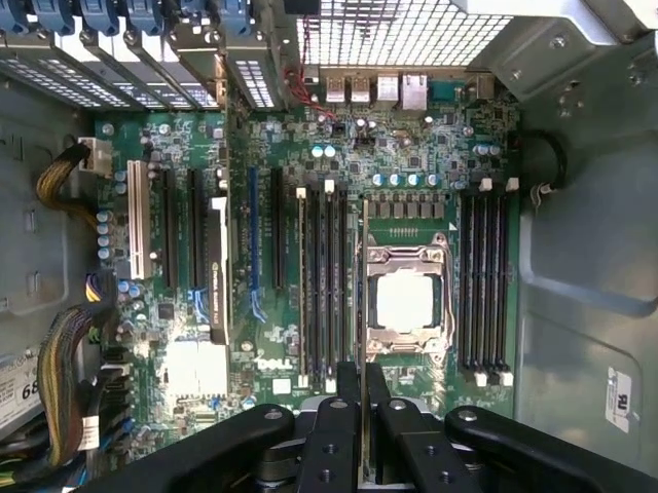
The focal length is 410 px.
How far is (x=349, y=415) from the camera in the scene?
10.3 cm

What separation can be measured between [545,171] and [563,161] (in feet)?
0.07

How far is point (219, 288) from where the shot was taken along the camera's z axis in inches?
9.44

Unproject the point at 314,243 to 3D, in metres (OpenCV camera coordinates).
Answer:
(-0.011, -0.005, 0.307)

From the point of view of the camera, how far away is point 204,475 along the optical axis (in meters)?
0.08

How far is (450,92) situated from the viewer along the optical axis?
30.0 centimetres

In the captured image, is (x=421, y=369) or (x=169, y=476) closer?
(x=169, y=476)

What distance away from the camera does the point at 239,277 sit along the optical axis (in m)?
0.26

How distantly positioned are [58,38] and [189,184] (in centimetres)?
12.1

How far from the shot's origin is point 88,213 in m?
0.29

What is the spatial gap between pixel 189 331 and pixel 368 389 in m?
0.22

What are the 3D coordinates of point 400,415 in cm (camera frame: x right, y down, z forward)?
(1.9, 4.2, 10.4)

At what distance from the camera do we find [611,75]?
0.20m

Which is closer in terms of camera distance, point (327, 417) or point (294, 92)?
point (327, 417)

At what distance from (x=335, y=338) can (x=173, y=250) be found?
139mm

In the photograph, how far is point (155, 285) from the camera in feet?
1.01

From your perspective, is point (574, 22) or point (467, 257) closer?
point (574, 22)
